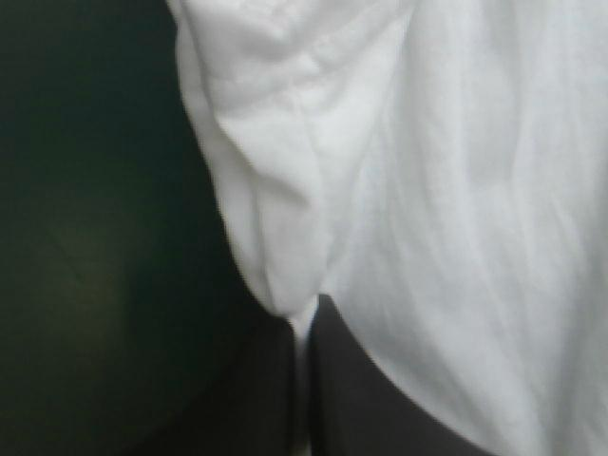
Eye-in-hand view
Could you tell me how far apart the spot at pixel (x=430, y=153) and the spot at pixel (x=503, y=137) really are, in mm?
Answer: 20 millimetres.
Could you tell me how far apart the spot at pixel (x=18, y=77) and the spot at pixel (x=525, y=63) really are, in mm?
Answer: 124 millimetres.
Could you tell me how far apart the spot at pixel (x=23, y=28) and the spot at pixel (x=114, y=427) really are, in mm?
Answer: 102 millimetres.
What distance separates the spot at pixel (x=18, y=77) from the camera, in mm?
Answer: 112 millimetres.
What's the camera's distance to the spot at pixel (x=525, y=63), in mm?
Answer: 121 millimetres.
